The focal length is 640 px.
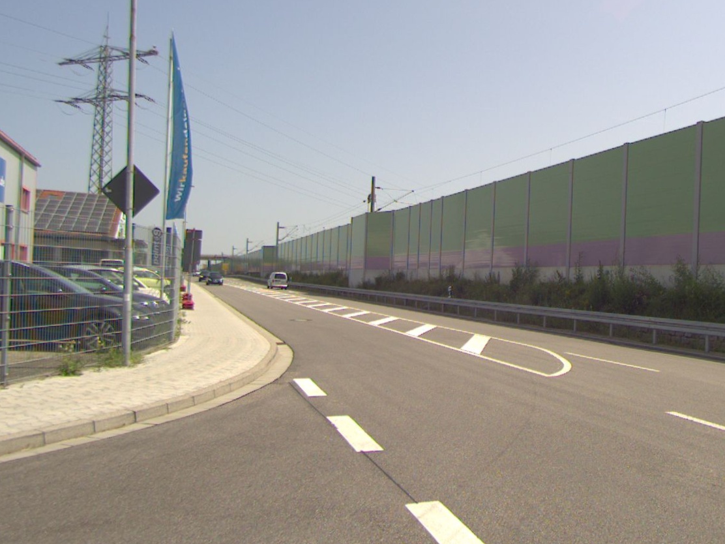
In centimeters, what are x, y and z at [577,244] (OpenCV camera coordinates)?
(918, -111, 2649)

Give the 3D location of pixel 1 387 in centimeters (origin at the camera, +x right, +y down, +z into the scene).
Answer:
(-407, 126, 785)

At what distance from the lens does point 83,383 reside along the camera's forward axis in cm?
828

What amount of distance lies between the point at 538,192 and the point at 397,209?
20.9m

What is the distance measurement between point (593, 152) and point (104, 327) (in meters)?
21.3

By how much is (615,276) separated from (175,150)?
1491cm

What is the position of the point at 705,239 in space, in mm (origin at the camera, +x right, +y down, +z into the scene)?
(11100, -1015, 19687)

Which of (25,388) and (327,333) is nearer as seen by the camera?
(25,388)

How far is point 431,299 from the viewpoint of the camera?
35670 mm

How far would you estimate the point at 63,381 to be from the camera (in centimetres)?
830

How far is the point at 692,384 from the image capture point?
890 cm

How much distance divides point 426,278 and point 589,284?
1822 cm

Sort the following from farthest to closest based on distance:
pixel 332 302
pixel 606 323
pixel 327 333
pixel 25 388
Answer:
pixel 332 302
pixel 606 323
pixel 327 333
pixel 25 388

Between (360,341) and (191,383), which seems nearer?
(191,383)

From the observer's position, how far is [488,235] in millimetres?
34648

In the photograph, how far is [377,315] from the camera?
924 inches

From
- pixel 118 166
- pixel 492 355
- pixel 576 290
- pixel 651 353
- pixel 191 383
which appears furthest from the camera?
pixel 576 290

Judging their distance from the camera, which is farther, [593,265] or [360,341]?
[593,265]

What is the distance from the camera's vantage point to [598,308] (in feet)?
65.0

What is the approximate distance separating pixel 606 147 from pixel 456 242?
14905mm

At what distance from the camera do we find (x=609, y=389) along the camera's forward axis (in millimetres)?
8623

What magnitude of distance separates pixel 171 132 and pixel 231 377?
1175cm

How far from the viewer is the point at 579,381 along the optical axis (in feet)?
30.0
